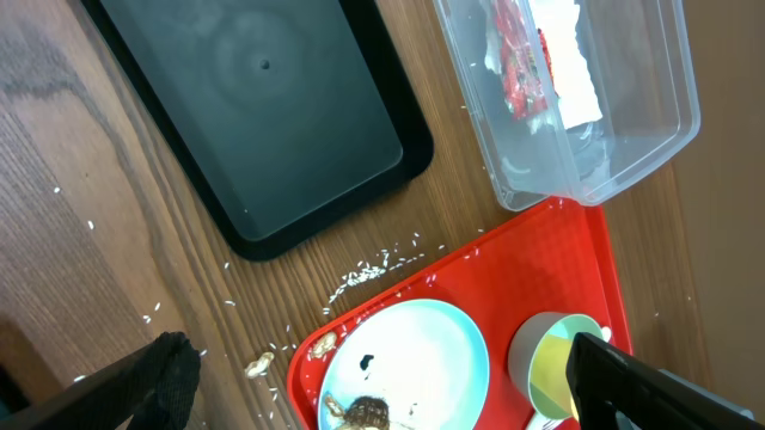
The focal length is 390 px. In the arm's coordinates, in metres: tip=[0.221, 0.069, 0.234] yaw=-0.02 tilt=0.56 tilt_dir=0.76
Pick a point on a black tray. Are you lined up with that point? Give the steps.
Black tray: at (261, 231)
Spot straight below the gripper: (258, 234)
Offset right in the image ≈ 0.002 m
Offset up in the image ≈ 0.002 m
Image right, in the arm's axes = (cos(yaw), sin(yaw)) = (cos(-0.02), sin(-0.02)) = (1.000, -0.020)
Image up, in the arm's axes = (-sin(yaw), cos(yaw)) = (0.020, 1.000)
Move = offset right × image right + offset up × image up = 0.002 × (1.000, -0.020) + 0.002 × (0.020, 1.000) = (0.002, 0.002) m
New position = tip + move = (0.221, 0.069) + (0.002, 0.002) = (0.223, 0.071) m
Distance to move = √(0.002² + 0.002²) = 0.003 m
Lined up (within 0.02 m)? 0.003 < 0.02, so yes
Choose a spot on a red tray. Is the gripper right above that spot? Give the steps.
Red tray: at (534, 268)
Spot straight below the gripper: (258, 234)
Offset right in the image ≈ 0.307 m
Offset up in the image ≈ -0.051 m
Image right, in the arm's axes = (cos(yaw), sin(yaw)) = (cos(-0.02), sin(-0.02)) = (1.000, -0.020)
Image up, in the arm's axes = (-sin(yaw), cos(yaw)) = (0.020, 1.000)
Move = offset right × image right + offset up × image up = 0.307 × (1.000, -0.020) + (-0.051) × (0.020, 1.000) = (0.306, -0.057) m
New position = tip + move = (0.221, 0.069) + (0.306, -0.057) = (0.527, 0.012) m
Distance to move = √(0.306² + (-0.057)²) = 0.311 m
Lined up (within 0.02 m)? 0.311 ≥ 0.02, so no
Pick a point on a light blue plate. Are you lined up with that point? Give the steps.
Light blue plate: at (426, 374)
Spot straight below the gripper: (258, 234)
Offset right in the image ≈ 0.161 m
Offset up in the image ≈ -0.148 m
Image right, in the arm's axes = (cos(yaw), sin(yaw)) = (cos(-0.02), sin(-0.02)) = (1.000, -0.020)
Image up, in the arm's axes = (-sin(yaw), cos(yaw)) = (0.020, 1.000)
Move = offset right × image right + offset up × image up = 0.161 × (1.000, -0.020) + (-0.148) × (0.020, 1.000) = (0.158, -0.151) m
New position = tip + move = (0.221, 0.069) + (0.158, -0.151) = (0.379, -0.082) m
Distance to move = √(0.158² + (-0.151)²) = 0.219 m
Lined up (within 0.02 m)? 0.219 ≥ 0.02, so no
